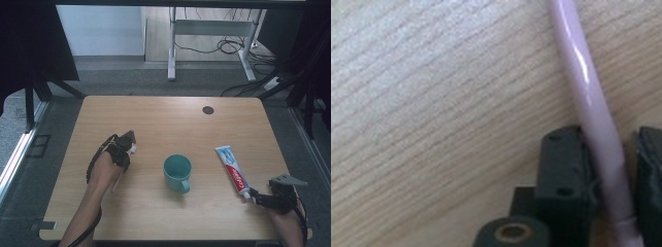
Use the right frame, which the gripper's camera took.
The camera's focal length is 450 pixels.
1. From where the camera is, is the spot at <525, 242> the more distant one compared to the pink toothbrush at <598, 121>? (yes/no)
No
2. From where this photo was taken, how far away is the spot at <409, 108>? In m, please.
About 0.112 m
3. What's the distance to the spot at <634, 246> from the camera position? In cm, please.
About 9.3 cm
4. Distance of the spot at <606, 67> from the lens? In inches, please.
About 4.0 in
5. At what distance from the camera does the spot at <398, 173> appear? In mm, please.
About 115 mm
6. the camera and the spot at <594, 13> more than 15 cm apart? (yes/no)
No
